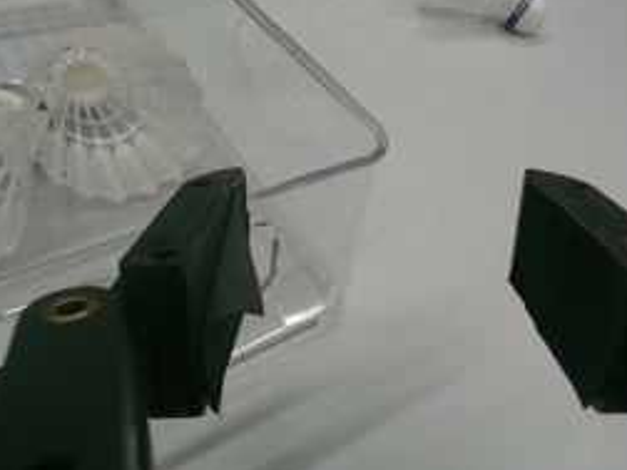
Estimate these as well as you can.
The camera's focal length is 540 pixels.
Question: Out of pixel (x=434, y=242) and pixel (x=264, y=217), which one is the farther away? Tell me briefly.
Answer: Farther: pixel (x=434, y=242)

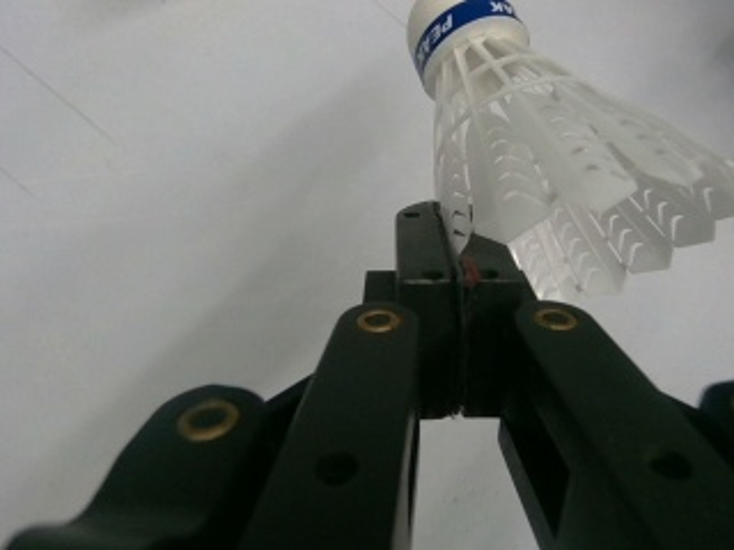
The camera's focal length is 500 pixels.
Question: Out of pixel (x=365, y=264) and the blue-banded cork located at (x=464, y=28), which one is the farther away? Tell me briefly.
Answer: Farther: pixel (x=365, y=264)

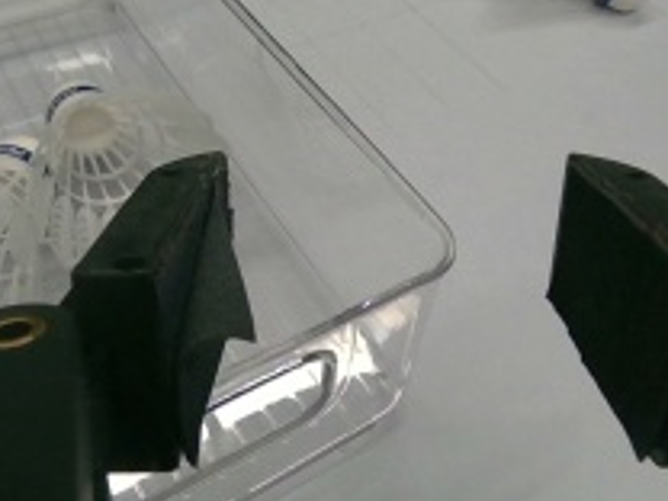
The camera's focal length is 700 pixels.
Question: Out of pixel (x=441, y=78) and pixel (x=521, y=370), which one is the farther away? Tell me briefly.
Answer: Farther: pixel (x=441, y=78)

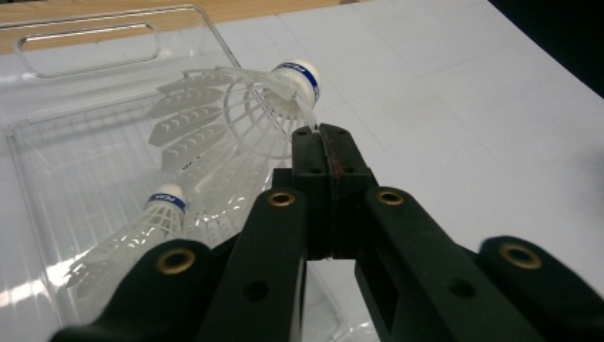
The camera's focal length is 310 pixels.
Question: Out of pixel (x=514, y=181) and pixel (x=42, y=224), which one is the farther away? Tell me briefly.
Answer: Farther: pixel (x=514, y=181)

